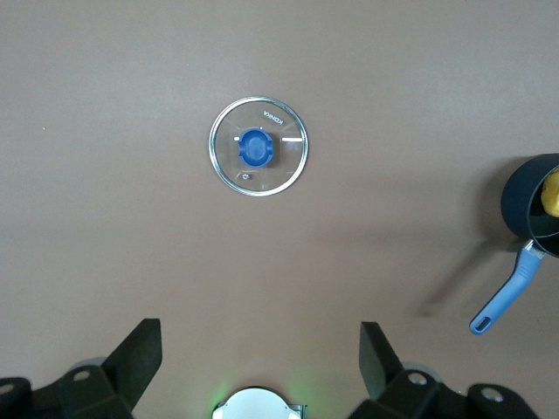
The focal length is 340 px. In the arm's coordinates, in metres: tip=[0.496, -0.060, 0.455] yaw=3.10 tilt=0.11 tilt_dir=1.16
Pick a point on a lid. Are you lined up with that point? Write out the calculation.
Lid: at (258, 147)
Spot straight below the gripper: (286, 198)
Gap right in the image ≈ -0.042 m
Gap up in the image ≈ 0.093 m
Image right, in the arm's axes = (cos(yaw), sin(yaw)) = (cos(3.10), sin(3.10)) = (-0.999, 0.042)
Image up, in the arm's axes = (-sin(yaw), cos(yaw)) = (-0.042, -0.999)
Move = gap right * image right + gap up * image up = -0.042 * (-0.999, 0.042) + 0.093 * (-0.042, -0.999) = (0.038, -0.095) m
Goal = tip + move = (0.496, -0.060) + (0.038, -0.095) = (0.534, -0.155) m
Length of the move = sqrt(0.038^2 + (-0.095)^2) = 0.102 m
Lined up (within 0.02 m)? 0.102 >= 0.02, so no
